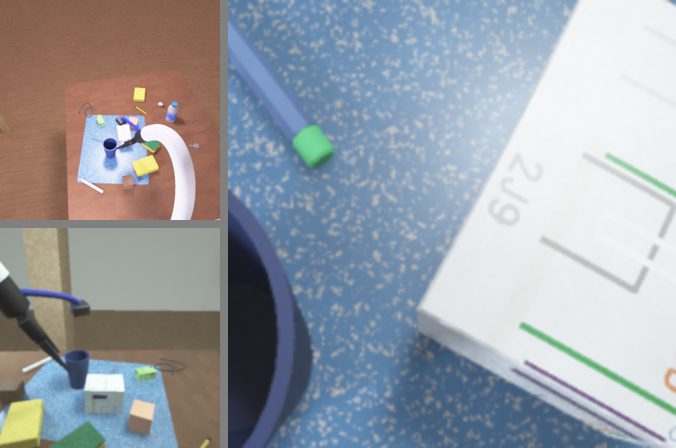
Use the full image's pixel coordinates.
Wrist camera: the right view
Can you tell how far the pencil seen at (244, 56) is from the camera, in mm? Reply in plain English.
The distance from the camera to the pencil seen at (244, 56) is 255 mm.
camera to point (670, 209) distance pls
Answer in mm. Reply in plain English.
Point (670, 209) sits 183 mm from the camera.
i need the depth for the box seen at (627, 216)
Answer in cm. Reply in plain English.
The box seen at (627, 216) lies at roughly 18.2 cm from the camera.
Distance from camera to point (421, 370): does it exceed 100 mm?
Yes.
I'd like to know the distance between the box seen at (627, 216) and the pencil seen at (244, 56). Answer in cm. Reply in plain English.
The direct distance between the box seen at (627, 216) and the pencil seen at (244, 56) works out to 14.1 cm.
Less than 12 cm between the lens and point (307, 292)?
No.
